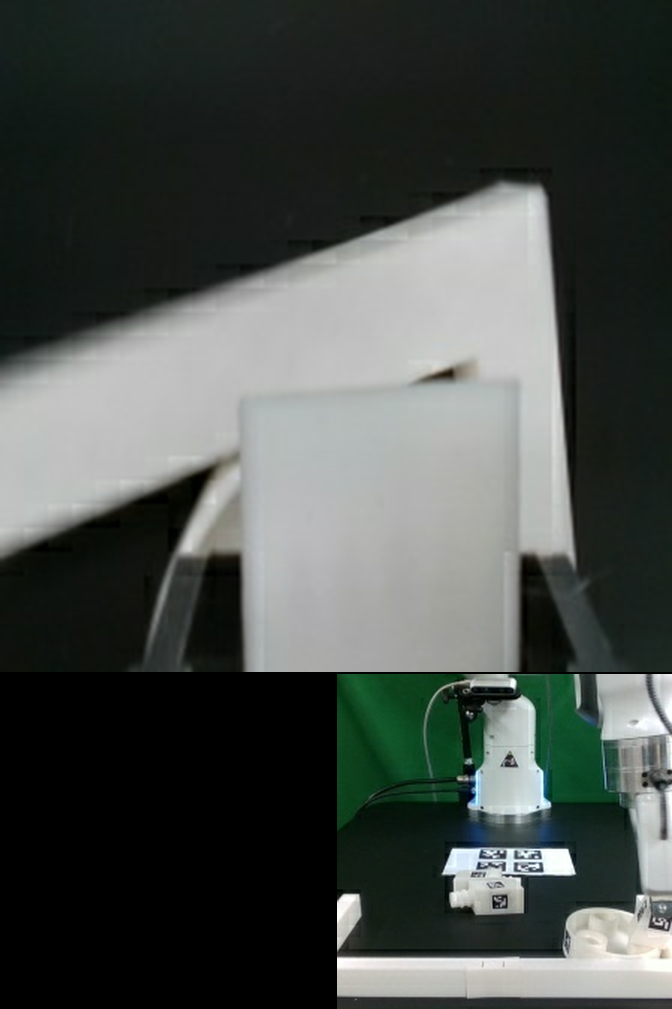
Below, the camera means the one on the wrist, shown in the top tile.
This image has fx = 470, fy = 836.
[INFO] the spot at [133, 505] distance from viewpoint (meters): 0.152
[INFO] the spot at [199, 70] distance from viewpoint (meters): 0.139
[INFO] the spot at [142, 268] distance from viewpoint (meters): 0.145
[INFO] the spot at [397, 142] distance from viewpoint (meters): 0.143
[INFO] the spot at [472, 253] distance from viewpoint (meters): 0.122
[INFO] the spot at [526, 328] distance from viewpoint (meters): 0.125
